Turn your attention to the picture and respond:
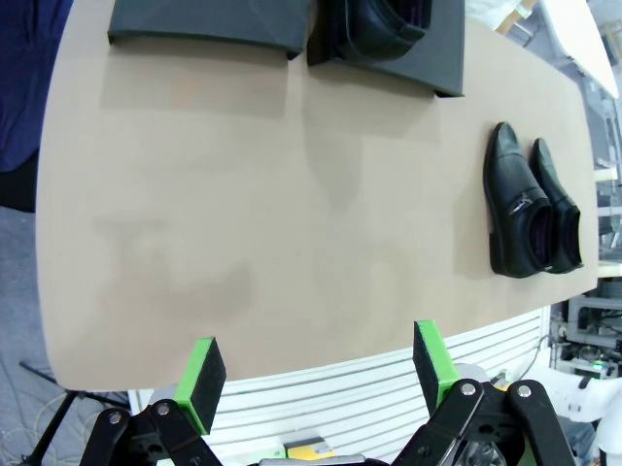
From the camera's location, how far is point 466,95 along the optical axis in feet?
1.753

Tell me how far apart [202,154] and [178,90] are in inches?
3.26

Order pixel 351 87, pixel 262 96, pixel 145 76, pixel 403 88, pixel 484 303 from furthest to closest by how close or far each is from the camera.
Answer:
pixel 484 303 > pixel 403 88 > pixel 351 87 > pixel 262 96 > pixel 145 76

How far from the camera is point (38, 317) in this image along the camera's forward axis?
1.000 meters

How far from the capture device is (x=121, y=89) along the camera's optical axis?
12.96 inches

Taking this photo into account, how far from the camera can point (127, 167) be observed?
1.101 feet

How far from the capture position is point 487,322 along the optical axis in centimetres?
54.8

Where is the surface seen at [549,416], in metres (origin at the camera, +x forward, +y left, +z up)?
(0.072, -0.065, -0.049)

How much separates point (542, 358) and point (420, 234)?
716 mm

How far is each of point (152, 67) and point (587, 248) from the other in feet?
3.329

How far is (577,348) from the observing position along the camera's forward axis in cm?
211.2

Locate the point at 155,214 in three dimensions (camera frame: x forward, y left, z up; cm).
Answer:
(34.8, 16.8, 2.7)

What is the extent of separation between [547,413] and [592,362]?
2906 millimetres

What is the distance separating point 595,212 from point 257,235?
93.1 centimetres

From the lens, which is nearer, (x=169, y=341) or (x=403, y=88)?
(x=169, y=341)

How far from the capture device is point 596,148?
100.59 inches

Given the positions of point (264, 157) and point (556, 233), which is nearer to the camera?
point (264, 157)

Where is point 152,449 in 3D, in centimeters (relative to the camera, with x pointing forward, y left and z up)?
(8.9, 5.1, -6.7)

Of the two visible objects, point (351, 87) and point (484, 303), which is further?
point (484, 303)

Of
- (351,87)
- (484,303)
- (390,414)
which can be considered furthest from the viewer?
(390,414)

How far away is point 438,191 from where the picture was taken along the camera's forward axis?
0.500m

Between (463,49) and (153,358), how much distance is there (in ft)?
1.894

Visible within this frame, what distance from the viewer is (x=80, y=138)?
31.3 centimetres
